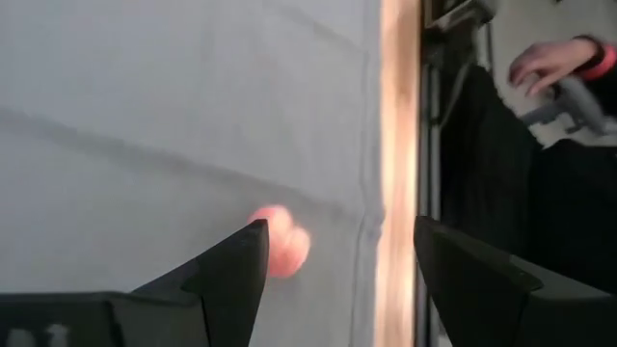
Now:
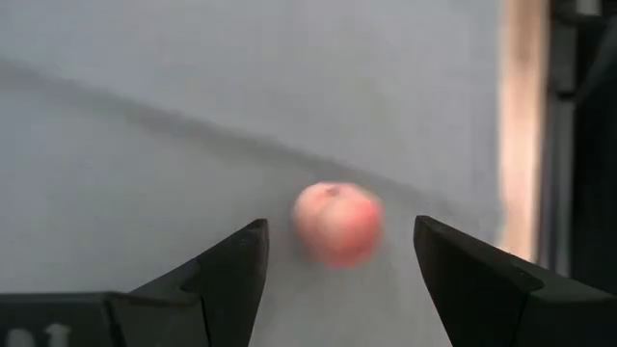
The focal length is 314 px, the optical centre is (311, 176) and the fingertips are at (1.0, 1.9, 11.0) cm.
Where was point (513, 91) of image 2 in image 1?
[397, 117]
